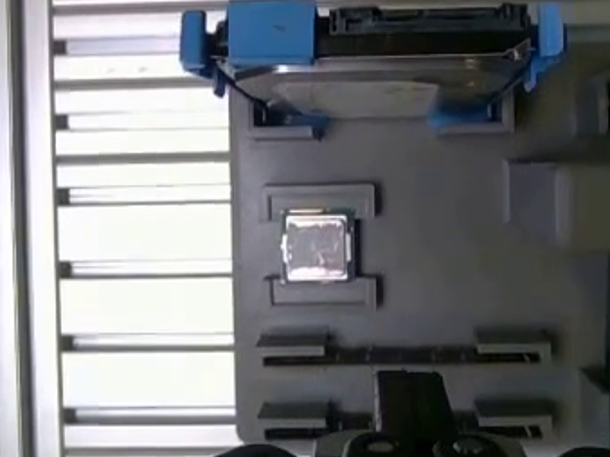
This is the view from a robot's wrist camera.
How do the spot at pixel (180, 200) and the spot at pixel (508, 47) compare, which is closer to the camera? It's the spot at pixel (508, 47).
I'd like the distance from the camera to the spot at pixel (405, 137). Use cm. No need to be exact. Roughly 36 centimeters from the viewpoint.
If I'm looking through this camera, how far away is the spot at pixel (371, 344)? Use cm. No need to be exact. 37 centimeters from the camera.
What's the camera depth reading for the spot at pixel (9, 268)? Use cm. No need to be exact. 39 centimeters, roughly.
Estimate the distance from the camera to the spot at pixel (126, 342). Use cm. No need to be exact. It's about 39 centimeters away.
